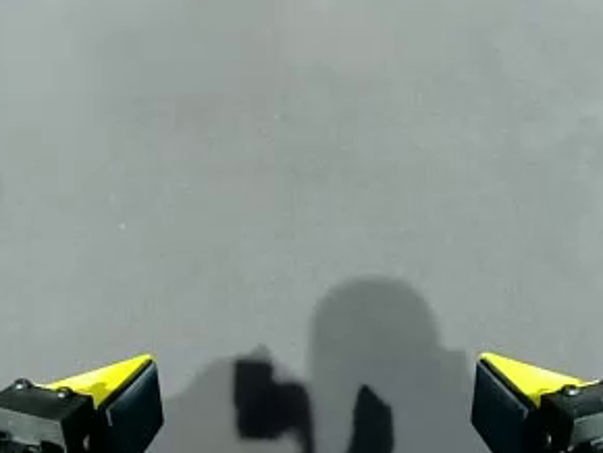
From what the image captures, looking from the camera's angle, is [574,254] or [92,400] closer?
[92,400]

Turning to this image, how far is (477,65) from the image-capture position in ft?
0.986

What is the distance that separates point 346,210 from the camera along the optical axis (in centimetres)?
26.3

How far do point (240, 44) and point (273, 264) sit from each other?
0.166m

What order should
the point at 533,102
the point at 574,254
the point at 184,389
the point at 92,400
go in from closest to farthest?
the point at 92,400 → the point at 184,389 → the point at 574,254 → the point at 533,102

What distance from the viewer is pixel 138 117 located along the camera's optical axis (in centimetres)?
28.4

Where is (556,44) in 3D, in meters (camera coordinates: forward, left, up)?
(0.312, -0.220, 0.156)

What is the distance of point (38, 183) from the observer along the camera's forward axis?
0.268 meters

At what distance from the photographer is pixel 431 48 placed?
30.4 cm

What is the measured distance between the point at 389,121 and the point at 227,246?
0.133 m

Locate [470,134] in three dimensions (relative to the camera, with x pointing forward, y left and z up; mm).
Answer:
(281, -116, 63)

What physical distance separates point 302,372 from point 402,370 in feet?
0.183

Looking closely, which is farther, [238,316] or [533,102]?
[533,102]

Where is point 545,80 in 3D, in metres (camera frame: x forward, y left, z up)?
(0.299, -0.194, 0.116)

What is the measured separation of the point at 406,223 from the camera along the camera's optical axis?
0.856ft

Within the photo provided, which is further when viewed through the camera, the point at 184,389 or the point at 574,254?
the point at 574,254

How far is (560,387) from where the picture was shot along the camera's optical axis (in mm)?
86

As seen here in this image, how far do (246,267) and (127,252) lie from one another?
0.244 ft

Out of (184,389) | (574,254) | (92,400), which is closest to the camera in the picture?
(92,400)

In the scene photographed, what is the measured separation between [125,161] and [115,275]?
0.251ft

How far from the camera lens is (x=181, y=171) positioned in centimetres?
27.1

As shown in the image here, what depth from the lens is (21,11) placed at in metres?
0.324

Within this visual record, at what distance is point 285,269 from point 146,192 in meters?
0.101
